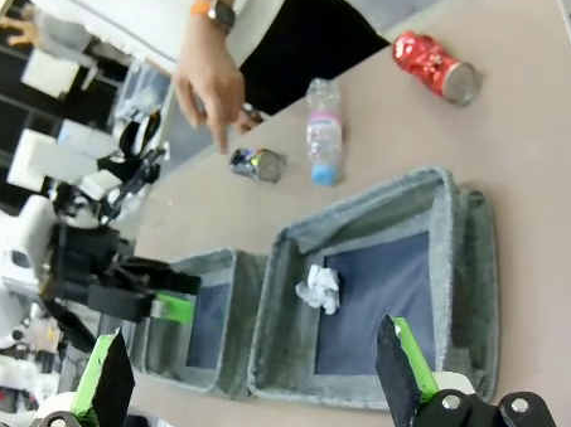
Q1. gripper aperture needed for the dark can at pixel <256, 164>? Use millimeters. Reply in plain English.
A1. Measured across, the dark can at pixel <256, 164> comes to 53 millimeters.

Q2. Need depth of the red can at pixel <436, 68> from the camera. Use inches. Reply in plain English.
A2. The red can at pixel <436, 68> sits 18.7 inches from the camera.

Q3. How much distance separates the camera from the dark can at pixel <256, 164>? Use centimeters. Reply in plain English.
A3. Relative to the camera, the dark can at pixel <256, 164> sits at a depth of 75.4 centimeters.

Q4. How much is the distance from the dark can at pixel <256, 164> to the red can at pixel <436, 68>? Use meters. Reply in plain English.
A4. From the dark can at pixel <256, 164> to the red can at pixel <436, 68> it is 0.351 meters.

